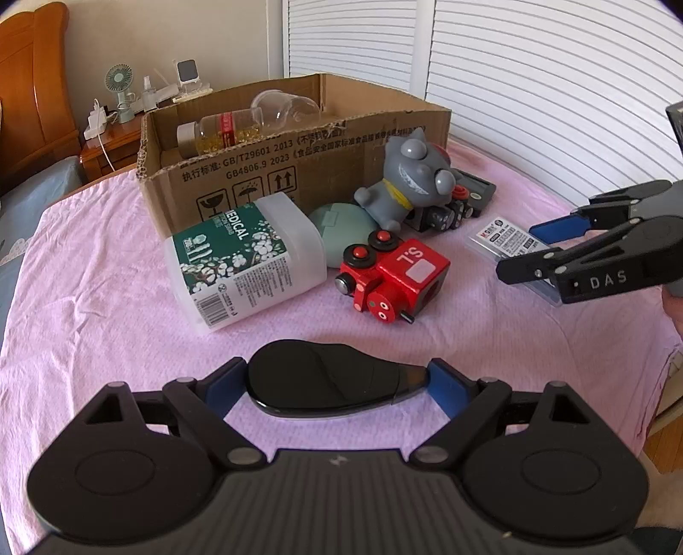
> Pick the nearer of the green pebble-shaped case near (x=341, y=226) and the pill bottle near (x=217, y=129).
The green pebble-shaped case.
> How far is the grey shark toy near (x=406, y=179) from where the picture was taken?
About 191 mm.
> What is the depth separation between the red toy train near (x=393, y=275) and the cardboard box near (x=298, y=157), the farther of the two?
About 28 mm.
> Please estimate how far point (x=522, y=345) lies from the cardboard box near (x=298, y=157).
About 184 mm.
